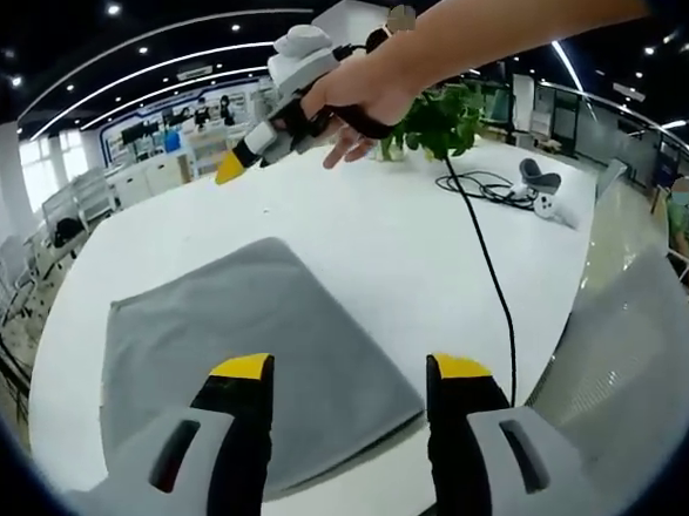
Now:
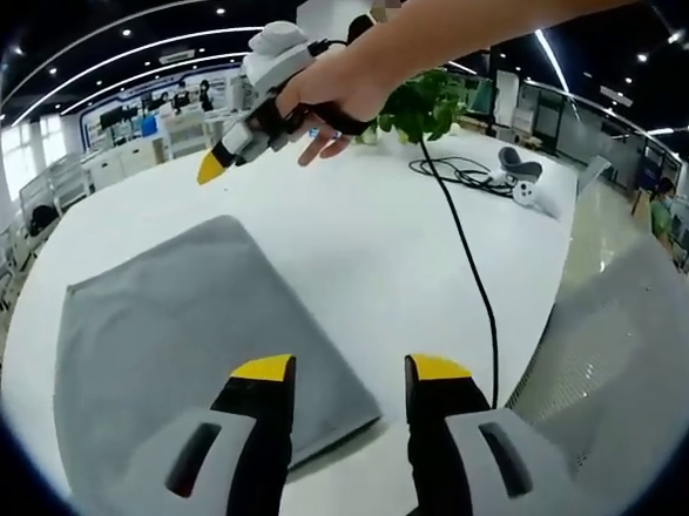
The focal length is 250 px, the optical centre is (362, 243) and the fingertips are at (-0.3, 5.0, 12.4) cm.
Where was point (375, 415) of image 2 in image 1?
[416, 412]
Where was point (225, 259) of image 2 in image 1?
[275, 278]
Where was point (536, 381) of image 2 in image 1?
[555, 382]
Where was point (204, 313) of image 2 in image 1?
[261, 328]
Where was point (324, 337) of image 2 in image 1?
[373, 347]
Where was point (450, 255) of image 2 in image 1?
[475, 269]
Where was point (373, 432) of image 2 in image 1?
[415, 426]
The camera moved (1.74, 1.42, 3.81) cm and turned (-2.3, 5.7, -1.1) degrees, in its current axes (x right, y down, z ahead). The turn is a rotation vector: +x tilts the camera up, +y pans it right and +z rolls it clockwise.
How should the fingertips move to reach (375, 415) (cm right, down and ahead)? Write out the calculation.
Match in image 1: (416, 412)
Lens distortion: too large to triangulate
Depth ~ 14.7 cm
Right of the camera ~ 0.9 cm
Down from the camera ~ 12.3 cm
Offset = (right, down, depth) - fingertips = (0.9, 12.3, 14.7) - (-0.3, 5.0, 12.4) = (1.2, 7.3, 2.3) cm
Would closing now pinch that exact spot? no
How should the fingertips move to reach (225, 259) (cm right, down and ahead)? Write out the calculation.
Match in image 1: (275, 278)
Lens distortion: too large to triangulate
Depth ~ 28.3 cm
Right of the camera ~ -17.4 cm
Down from the camera ~ 2.1 cm
Offset = (right, down, depth) - fingertips = (-17.4, 2.1, 28.3) - (-0.3, 5.0, 12.4) = (-17.1, -2.9, 15.9) cm
Would closing now pinch that exact spot? no
